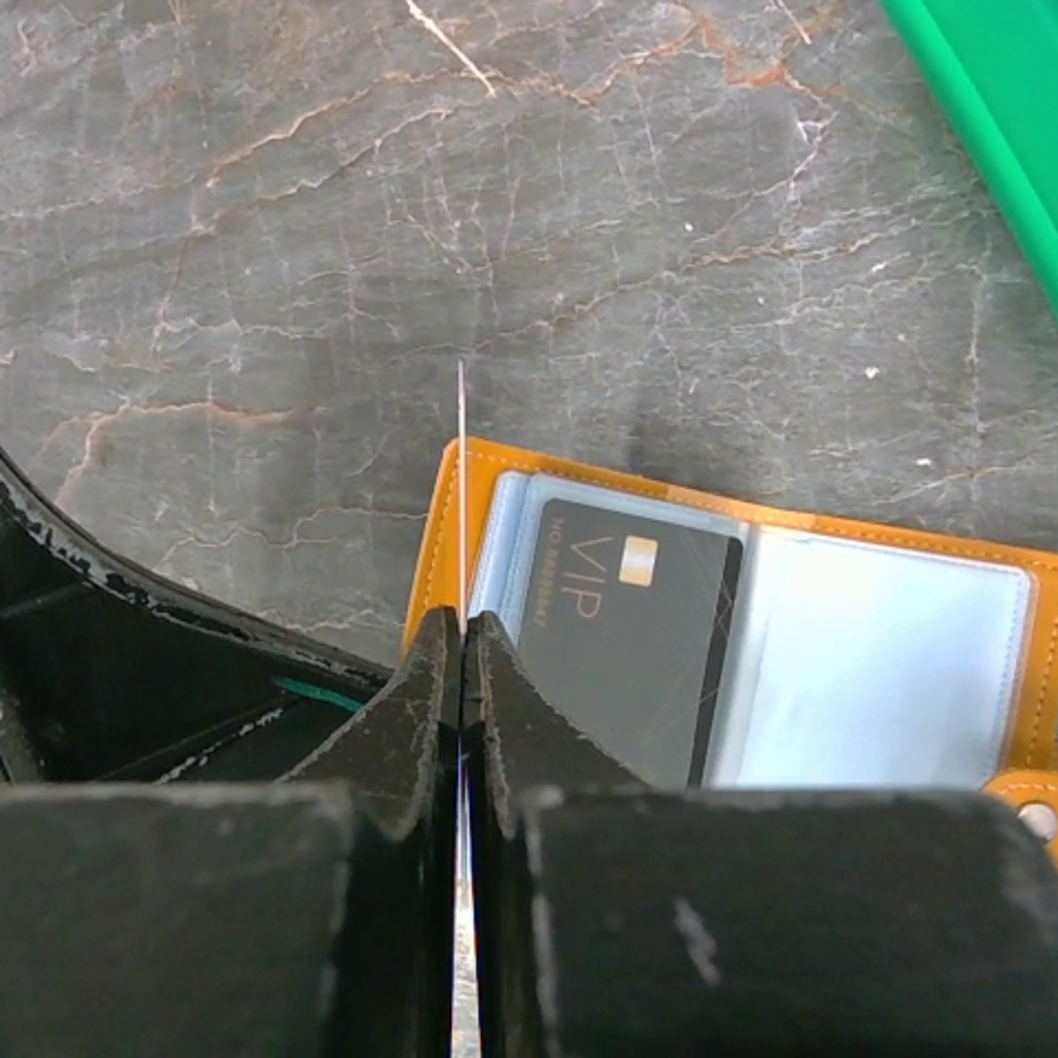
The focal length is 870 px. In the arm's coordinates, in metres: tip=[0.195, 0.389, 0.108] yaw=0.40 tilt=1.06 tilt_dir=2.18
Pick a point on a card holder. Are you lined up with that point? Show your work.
Card holder: pixel (979, 633)
Where the gripper would land if lowered vertically: (552, 638)
Error right in the picture: about 0.093 m
Error up in the picture: about -0.001 m
Picture right, in the arm's axes = (cos(yaw), sin(yaw)) = (cos(0.40), sin(0.40)) = (0.921, 0.389)
Picture up, in the arm's axes = (-sin(yaw), cos(yaw)) = (-0.389, 0.921)
Move = error right * picture right + error up * picture up = 0.093 * (0.921, 0.389) + (-0.001) * (-0.389, 0.921) = (0.086, 0.035) m
Goal = tip + move = (0.195, 0.389) + (0.086, 0.035) = (0.281, 0.424) m
Length of the move = sqrt(0.086^2 + 0.035^2) = 0.093 m
Lined up (within 0.02 m)? 0.093 >= 0.02, so no
